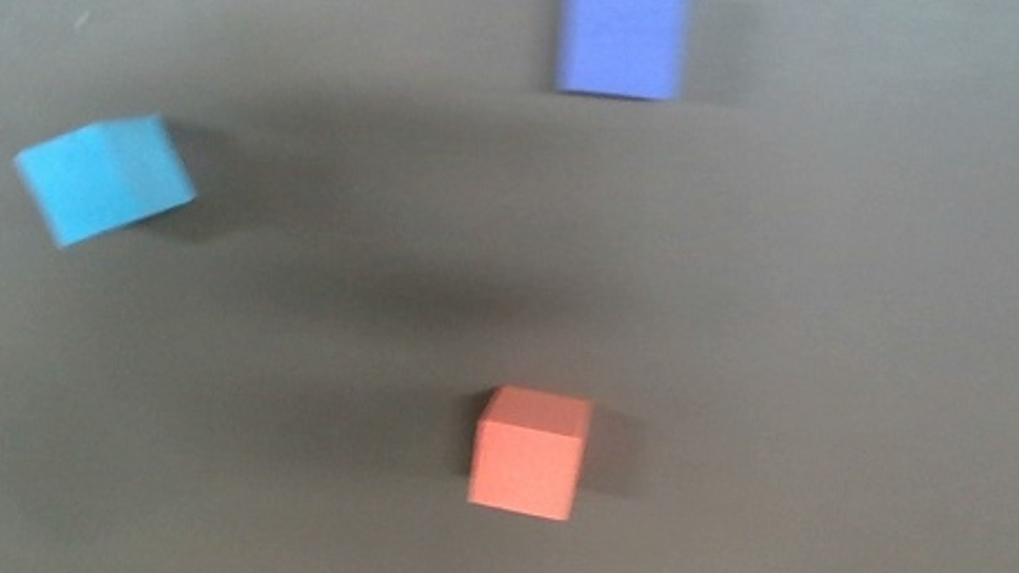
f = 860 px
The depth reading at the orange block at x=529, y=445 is 53.5 centimeters.
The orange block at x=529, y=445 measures 6.7 centimeters across.
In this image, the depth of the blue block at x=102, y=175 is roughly 51.3 centimeters.
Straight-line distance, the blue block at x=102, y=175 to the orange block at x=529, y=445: 30.6 centimeters.
